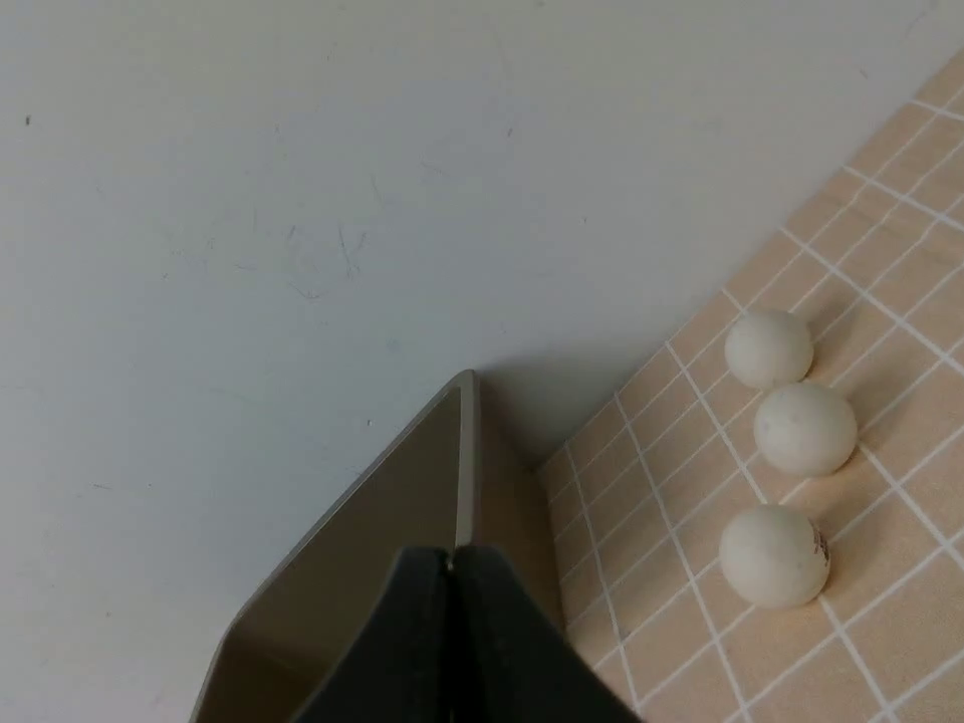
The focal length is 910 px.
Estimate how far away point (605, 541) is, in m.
0.507
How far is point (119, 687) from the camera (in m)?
0.752
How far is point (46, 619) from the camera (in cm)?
72.3
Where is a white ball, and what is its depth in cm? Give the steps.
Position in the image: (774, 553)
Opposite edges: (774, 504), (774, 608)
Apparent span = 608 - 504 = 104 px
Real span ≈ 3.9 cm
Distance = focal length * real span / apparent span = 910 * 3.9 / 104 = 34.1 cm
